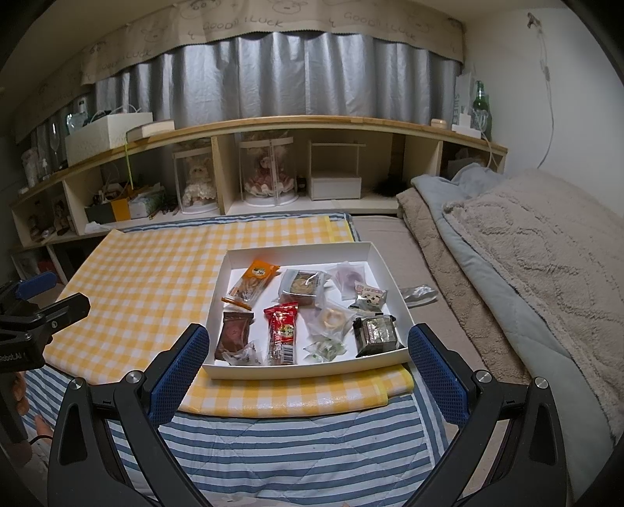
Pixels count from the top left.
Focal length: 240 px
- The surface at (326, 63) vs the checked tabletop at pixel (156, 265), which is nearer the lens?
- The checked tabletop at pixel (156, 265)
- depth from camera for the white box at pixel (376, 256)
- About 47.8 centimeters
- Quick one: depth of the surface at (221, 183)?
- About 64.3 centimeters
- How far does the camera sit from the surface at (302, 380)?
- About 30.0 centimeters
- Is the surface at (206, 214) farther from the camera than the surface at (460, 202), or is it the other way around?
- The surface at (206, 214)
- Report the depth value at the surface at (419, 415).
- About 24.5 centimeters
